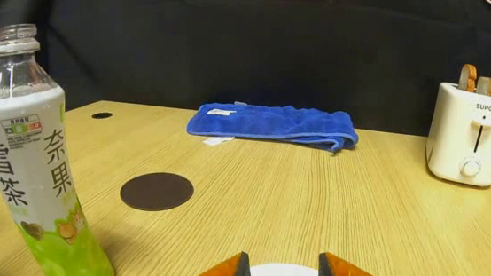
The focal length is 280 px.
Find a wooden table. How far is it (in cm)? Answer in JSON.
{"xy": [420, 225], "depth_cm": 26.7}
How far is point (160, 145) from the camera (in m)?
0.451
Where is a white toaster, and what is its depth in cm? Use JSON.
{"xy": [472, 132], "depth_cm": 34.1}
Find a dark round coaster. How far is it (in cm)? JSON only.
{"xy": [155, 191], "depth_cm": 30.7}
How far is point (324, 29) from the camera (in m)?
0.553
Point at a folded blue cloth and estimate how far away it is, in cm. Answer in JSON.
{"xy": [272, 124], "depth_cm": 55.1}
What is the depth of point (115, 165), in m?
0.358
